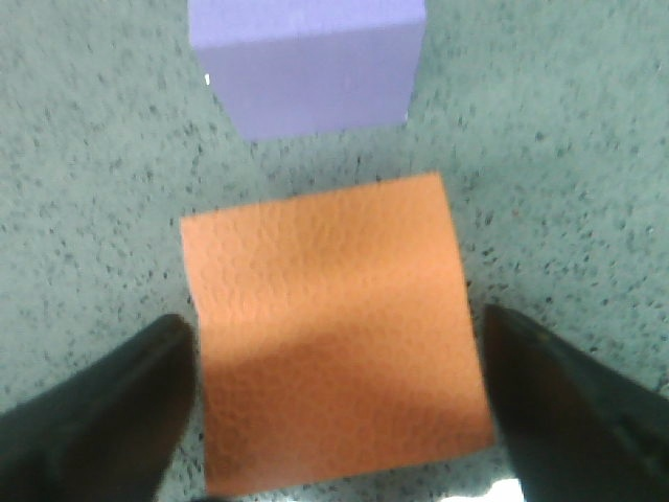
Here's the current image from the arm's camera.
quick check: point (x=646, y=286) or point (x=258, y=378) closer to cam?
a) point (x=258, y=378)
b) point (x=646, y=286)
a)
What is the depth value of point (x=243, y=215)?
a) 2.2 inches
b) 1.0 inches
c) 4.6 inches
c)
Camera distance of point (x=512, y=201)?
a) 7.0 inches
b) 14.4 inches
a)
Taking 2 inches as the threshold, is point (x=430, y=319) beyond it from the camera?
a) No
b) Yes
b)
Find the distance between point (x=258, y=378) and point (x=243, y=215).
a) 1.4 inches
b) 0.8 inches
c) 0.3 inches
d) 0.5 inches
a)
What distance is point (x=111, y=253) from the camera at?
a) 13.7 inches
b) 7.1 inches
b)
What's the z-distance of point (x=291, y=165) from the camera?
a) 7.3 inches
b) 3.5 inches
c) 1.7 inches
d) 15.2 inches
a)
